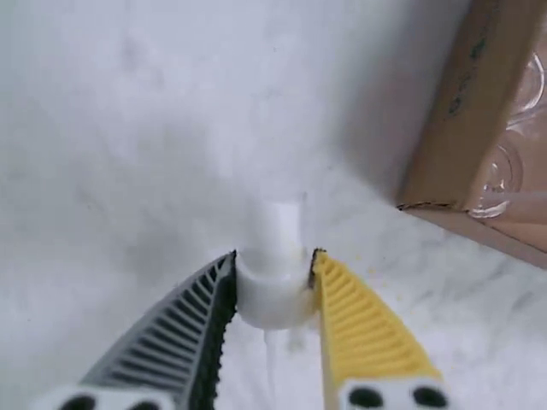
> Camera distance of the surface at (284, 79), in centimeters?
16.4
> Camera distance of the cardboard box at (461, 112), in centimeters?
13.8
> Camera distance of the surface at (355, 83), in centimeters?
16.7
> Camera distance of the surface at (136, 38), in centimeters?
15.9
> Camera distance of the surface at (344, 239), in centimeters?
16.4
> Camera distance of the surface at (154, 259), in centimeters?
15.8
